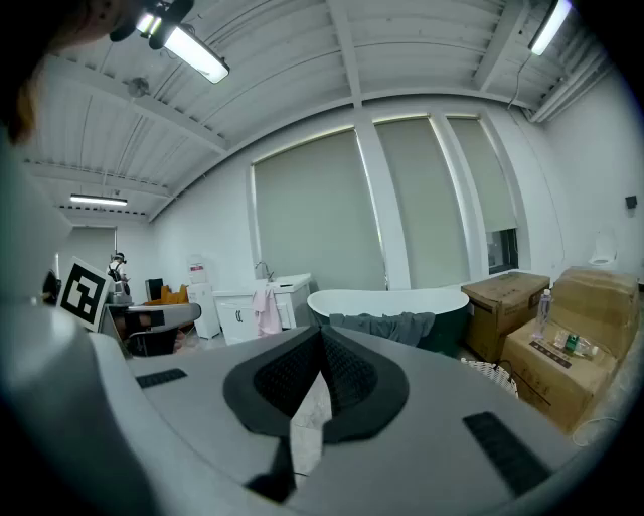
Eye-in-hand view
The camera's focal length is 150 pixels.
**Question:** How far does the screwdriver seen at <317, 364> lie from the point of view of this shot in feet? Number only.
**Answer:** No screwdriver in this image

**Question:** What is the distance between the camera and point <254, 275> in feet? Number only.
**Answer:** 5.8

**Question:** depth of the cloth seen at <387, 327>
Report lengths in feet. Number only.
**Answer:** 2.5

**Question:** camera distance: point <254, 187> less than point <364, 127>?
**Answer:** No

